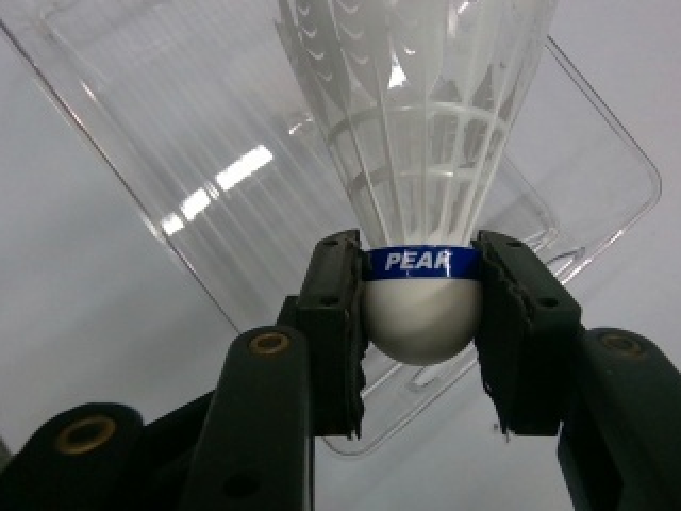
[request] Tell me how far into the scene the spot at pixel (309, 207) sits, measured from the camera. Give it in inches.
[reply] ~9.2 inches.
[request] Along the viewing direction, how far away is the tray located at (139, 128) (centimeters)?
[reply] ~23.4 centimeters.
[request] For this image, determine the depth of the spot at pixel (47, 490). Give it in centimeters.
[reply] ~5.1 centimeters.
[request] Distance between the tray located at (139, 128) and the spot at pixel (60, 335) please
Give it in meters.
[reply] ~0.105 meters.
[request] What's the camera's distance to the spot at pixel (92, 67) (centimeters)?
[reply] ~23.7 centimeters.
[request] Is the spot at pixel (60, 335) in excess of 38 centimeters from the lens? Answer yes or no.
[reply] No.
